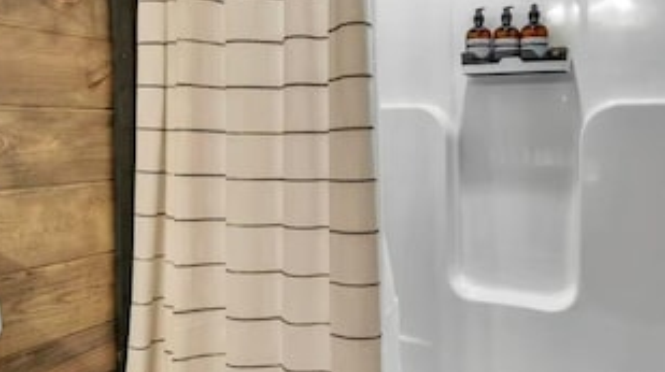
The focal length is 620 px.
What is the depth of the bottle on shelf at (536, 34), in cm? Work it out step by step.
Endpoints: (532, 3), (535, 59)
Real span ~ 16.7 cm
Span in the image = sqrt((535 - 532)**2 + (59 - 3)**2) = 56 px
Depth = focal length * real span / span in the image = 620 * 16.7 / 56 = 184.9 cm
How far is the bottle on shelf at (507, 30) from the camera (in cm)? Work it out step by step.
Endpoints: (506, 6), (506, 58)
Real span ~ 15.7 cm
Span in the image = 58 - 6 = 52 px
Depth = focal length * real span / span in the image = 620 * 15.7 / 52 = 187.2 cm
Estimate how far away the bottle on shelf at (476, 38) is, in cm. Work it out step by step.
Endpoints: (480, 7), (477, 63)
Real span ~ 17.5 cm
Span in the image = sqrt((480 - 477)**2 + (63 - 7)**2) = 56 px
Depth = focal length * real span / span in the image = 620 * 17.5 / 56 = 193.8 cm
